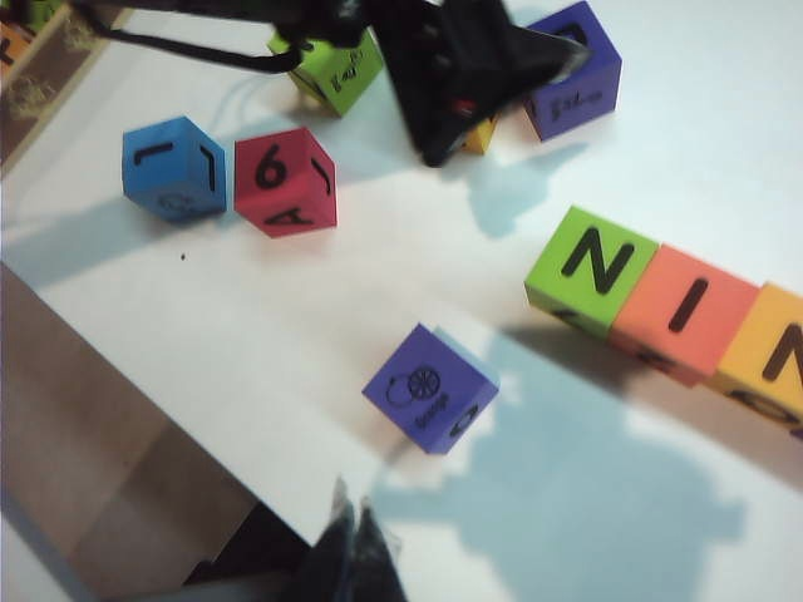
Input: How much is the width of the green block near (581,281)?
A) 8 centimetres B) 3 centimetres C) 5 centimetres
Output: C) 5 centimetres
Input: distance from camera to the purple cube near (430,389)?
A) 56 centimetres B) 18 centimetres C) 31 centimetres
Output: C) 31 centimetres
